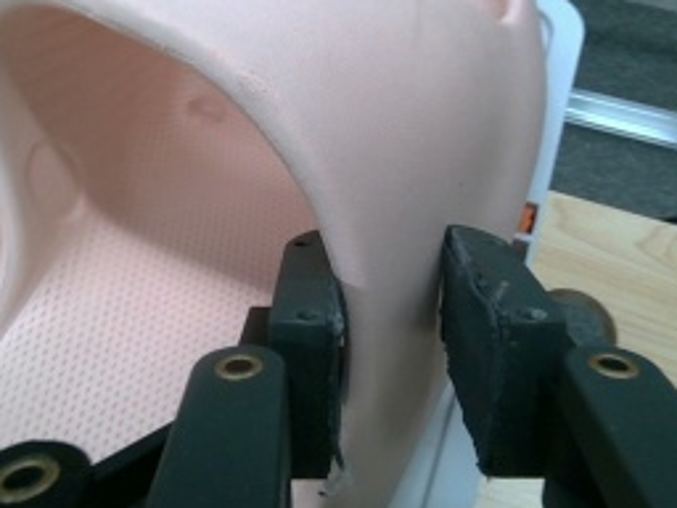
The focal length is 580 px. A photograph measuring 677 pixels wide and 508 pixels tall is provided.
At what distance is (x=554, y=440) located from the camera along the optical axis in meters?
0.075

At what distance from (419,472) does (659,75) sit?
51.66 inches

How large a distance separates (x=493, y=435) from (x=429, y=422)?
40 millimetres

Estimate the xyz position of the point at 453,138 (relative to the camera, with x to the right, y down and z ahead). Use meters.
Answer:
(0.020, -0.020, 0.099)

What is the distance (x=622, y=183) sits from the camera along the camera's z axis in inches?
42.43

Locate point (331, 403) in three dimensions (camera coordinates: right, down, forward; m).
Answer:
(-0.001, 0.020, 0.077)

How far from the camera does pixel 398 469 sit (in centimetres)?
11.9

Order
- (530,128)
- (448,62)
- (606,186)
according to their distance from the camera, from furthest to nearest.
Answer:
1. (606,186)
2. (530,128)
3. (448,62)

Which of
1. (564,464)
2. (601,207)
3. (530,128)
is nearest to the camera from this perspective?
(564,464)

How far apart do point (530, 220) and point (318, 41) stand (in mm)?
83

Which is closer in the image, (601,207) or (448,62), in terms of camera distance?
(448,62)

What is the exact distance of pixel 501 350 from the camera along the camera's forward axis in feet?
0.239

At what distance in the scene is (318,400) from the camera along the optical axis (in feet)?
0.252

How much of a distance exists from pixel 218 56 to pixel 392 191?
1.26 inches

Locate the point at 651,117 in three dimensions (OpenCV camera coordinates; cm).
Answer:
(62.5, -27.2, 113.0)

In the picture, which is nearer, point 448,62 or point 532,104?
point 448,62

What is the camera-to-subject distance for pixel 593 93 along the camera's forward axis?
1174 millimetres

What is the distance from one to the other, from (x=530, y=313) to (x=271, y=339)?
0.109 feet

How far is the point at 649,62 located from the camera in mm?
1202

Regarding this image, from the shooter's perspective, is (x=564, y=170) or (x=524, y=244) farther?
(x=564, y=170)

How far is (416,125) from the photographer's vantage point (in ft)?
0.301

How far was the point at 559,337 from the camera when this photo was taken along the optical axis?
0.072 meters

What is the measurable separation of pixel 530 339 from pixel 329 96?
4.3 centimetres
